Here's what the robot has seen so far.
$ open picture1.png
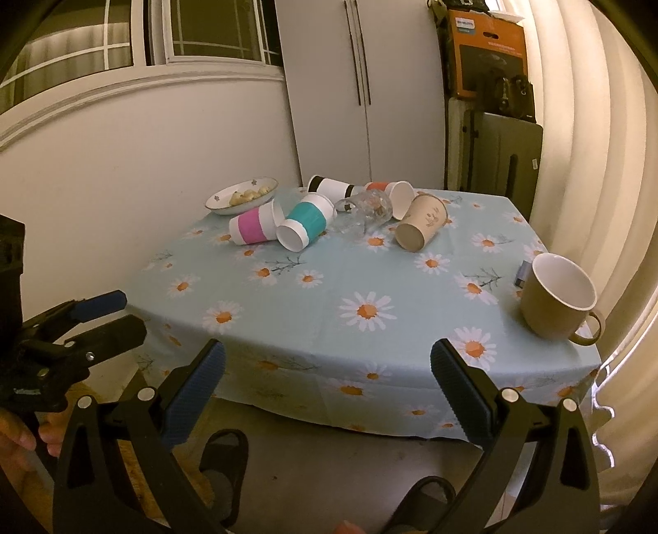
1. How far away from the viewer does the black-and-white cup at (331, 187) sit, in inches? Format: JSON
{"result_in": 19.5}
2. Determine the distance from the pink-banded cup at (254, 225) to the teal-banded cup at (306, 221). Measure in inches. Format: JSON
{"result_in": 3.8}
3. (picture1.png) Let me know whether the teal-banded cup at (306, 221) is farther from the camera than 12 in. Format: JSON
{"result": true}
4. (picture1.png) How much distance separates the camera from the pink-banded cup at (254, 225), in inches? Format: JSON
{"result_in": 16.5}
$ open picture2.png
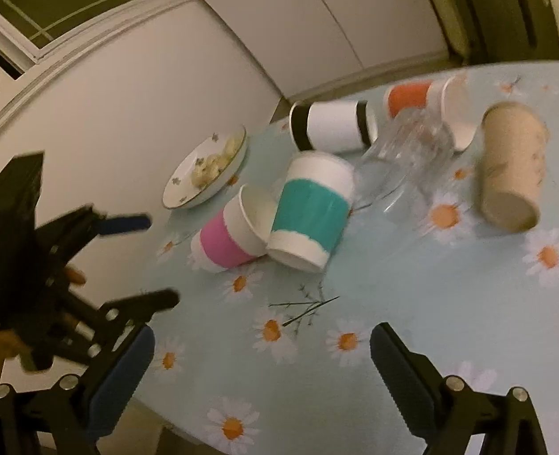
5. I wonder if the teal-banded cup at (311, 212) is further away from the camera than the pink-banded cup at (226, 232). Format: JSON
{"result": false}
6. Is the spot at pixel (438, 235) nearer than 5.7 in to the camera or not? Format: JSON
{"result": false}
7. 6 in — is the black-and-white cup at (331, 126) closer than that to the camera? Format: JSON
{"result": false}
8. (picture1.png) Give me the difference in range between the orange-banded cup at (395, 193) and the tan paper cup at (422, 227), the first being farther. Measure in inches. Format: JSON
{"result_in": 3.2}
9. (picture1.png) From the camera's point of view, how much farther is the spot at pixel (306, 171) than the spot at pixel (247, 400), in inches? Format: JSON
{"result_in": 51.0}
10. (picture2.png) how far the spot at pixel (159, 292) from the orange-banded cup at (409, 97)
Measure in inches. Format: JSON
{"result_in": 11.2}
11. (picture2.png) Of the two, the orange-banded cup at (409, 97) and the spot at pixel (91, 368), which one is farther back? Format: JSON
{"result": "orange-banded cup at (409, 97)"}
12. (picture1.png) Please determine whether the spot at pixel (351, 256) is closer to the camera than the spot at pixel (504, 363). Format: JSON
{"result": false}
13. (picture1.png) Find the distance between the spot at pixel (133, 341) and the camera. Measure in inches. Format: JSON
{"result_in": 4.3}
